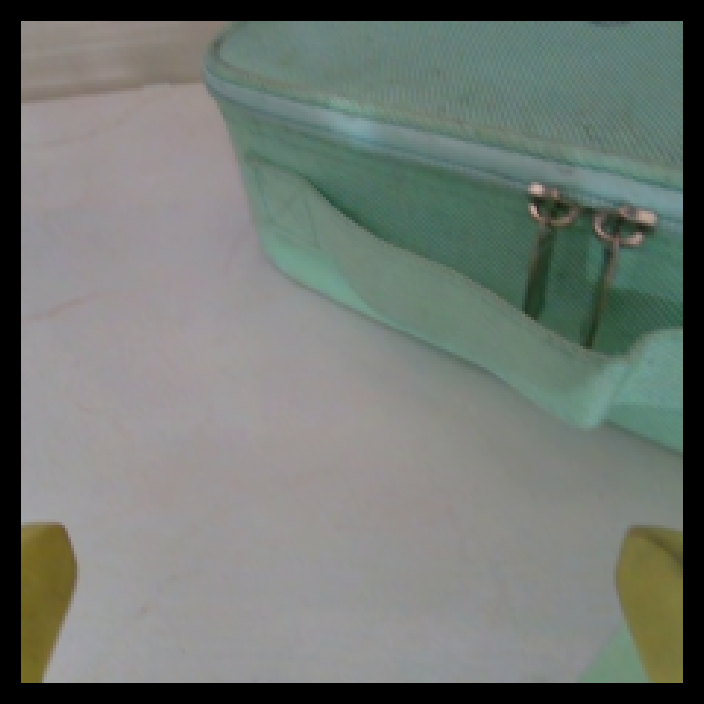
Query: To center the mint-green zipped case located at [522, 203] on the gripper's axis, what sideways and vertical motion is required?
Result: Right 0.042 m, up 0.046 m.
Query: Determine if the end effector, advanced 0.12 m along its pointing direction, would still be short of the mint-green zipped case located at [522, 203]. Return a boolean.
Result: False
